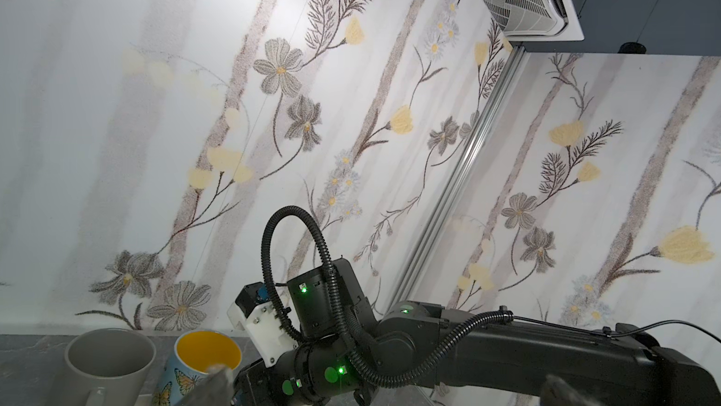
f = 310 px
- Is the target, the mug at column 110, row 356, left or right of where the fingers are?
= left
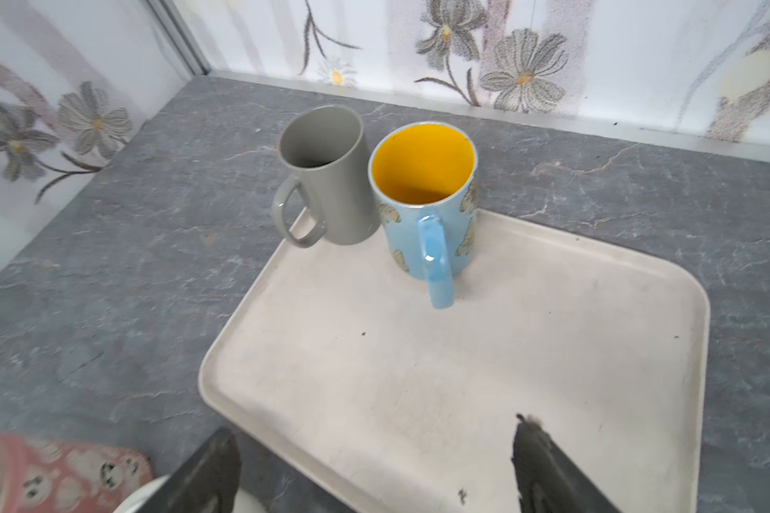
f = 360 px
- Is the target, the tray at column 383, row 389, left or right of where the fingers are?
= right
